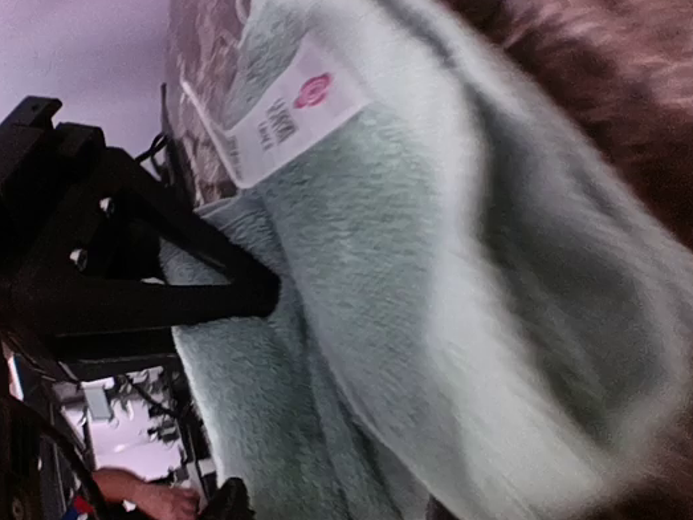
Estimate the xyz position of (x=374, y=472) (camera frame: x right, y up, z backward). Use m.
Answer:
(0.007, -0.054, -0.106)

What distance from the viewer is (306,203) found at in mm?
118

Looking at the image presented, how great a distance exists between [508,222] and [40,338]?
0.442 ft

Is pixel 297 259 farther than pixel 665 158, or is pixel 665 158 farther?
pixel 297 259

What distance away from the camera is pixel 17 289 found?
9.7cm

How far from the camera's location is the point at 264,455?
108mm

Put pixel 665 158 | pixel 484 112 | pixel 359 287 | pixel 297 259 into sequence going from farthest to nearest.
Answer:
pixel 297 259 > pixel 359 287 > pixel 484 112 > pixel 665 158

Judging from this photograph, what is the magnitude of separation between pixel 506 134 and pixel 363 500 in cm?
9.2

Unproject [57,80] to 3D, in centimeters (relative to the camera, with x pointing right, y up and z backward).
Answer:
(-36.0, 22.7, -45.9)

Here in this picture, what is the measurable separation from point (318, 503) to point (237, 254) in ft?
0.242

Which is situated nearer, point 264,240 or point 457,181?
point 457,181

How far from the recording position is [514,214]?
0.069m

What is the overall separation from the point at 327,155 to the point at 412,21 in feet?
0.134

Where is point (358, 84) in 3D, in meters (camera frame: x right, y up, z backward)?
(0.003, 0.041, -0.100)

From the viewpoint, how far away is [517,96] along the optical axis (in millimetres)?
66

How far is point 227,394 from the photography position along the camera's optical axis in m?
0.113

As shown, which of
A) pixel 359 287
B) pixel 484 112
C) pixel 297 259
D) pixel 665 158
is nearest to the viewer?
pixel 665 158

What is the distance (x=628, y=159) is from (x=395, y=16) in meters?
0.055

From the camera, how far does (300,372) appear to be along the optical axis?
0.389 ft

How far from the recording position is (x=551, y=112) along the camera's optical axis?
0.205 feet

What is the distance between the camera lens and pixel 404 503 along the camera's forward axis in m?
0.102

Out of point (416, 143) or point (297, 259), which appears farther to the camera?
point (297, 259)

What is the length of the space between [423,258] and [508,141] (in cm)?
2.9
